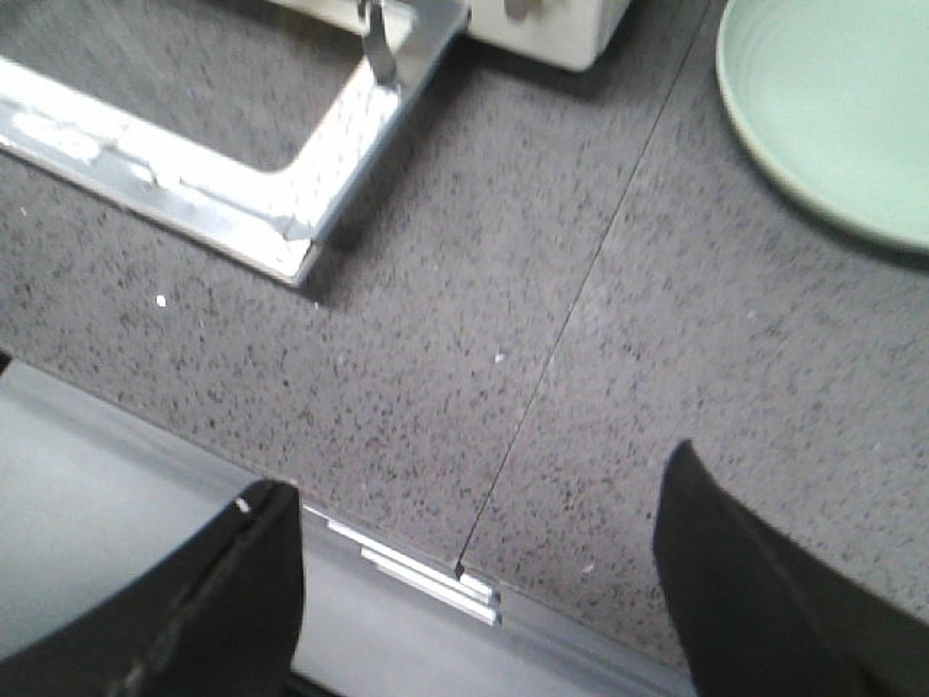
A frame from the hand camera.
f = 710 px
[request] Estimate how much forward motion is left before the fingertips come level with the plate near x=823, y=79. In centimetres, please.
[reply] 29.0 centimetres.
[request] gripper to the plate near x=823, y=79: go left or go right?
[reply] Right.
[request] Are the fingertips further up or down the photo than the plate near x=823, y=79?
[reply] Down.
